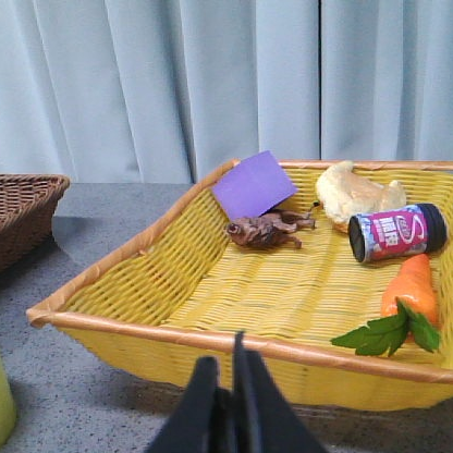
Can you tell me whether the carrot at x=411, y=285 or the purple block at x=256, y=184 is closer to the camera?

the carrot

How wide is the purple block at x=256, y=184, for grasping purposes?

8 cm

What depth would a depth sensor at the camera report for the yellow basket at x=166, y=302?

47 cm

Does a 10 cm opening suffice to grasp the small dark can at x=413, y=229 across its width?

yes

